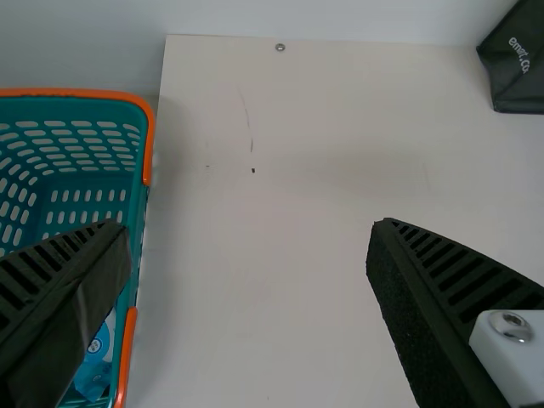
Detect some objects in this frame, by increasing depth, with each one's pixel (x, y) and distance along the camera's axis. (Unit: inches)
1. black fabric bag: [512, 55], 18.1 in
2. teal plastic basket: [70, 160], 20.1 in

